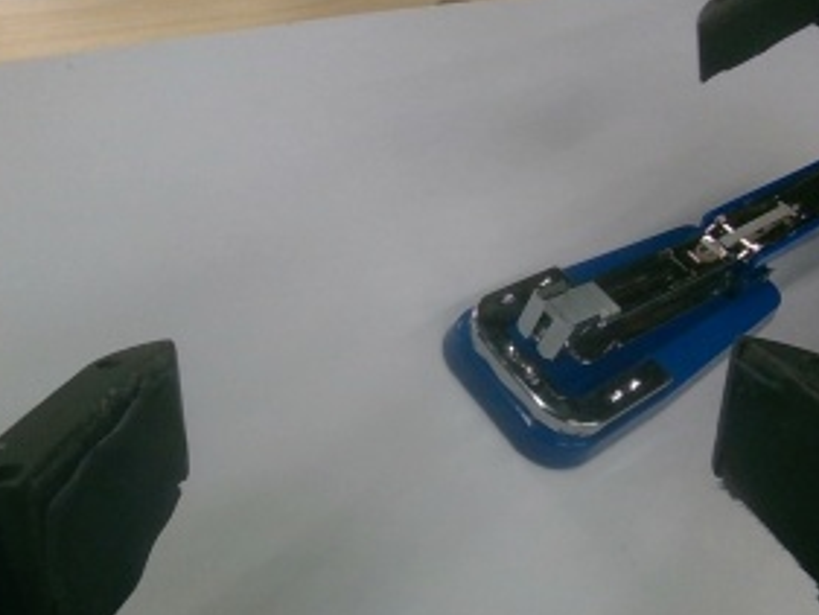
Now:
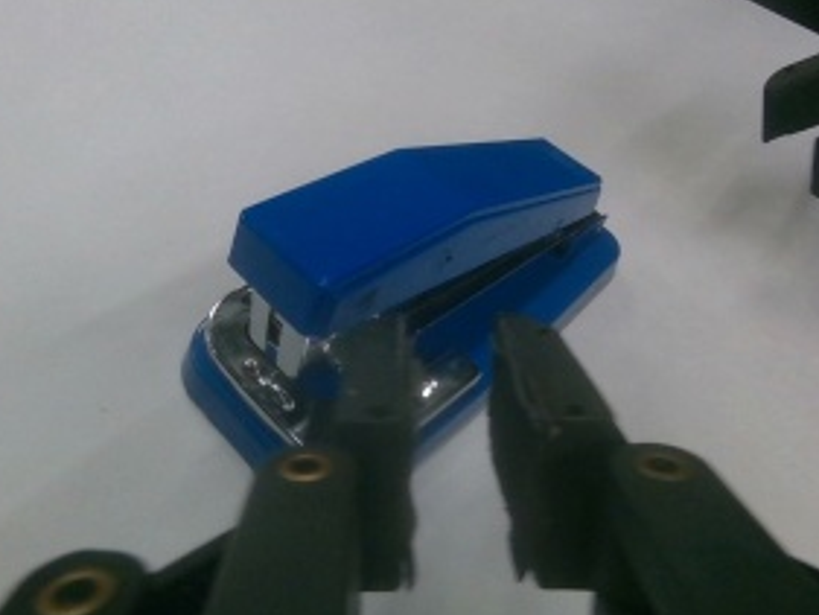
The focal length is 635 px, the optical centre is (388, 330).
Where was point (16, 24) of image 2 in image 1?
[292, 74]
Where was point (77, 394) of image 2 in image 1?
[370, 357]
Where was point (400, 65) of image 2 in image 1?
[585, 123]
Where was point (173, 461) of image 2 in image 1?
[440, 413]
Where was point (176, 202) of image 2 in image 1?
[422, 223]
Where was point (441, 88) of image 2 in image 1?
[620, 146]
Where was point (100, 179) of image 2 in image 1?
[367, 200]
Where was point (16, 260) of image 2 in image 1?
[317, 256]
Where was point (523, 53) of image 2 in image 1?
[689, 119]
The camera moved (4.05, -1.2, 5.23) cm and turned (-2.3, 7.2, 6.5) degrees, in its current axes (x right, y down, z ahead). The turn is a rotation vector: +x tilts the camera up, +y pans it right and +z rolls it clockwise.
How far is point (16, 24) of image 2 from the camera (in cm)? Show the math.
In image 1: (292, 74)
Lens distortion: small
Corrected for the turn = (292, 74) rotated by (2.3, -7.2, -6.5) degrees = (174, 53)
Disparity in x = 174 - 16 = 158 px
Pixels from centre = 174 - 388 = -214 px
Depth = (focal length * move right - pixels from centre * move ahead) / disparity = (635 * 4.05 - (-214) * 5.23) / 158 = (2571.75 - (-1119.22)) / 158 = 3690.97 / 158 = 23.4 cm
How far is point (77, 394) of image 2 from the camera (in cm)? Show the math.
In image 1: (370, 357)
Lens distortion: small
Corrected for the turn = (370, 357) rotated by (2.3, -7.2, -6.5) degrees = (291, 338)
Disparity in x = 291 - 77 = 214 px
Pixels from centre = 291 - 388 = -97 px
Depth = (focal length * move right - pixels from centre * move ahead) / disparity = (635 * 4.05 - (-97) * 5.23) / 214 = (2571.75 - (-507.31)) / 214 = 3079.06 / 214 = 14.4 cm
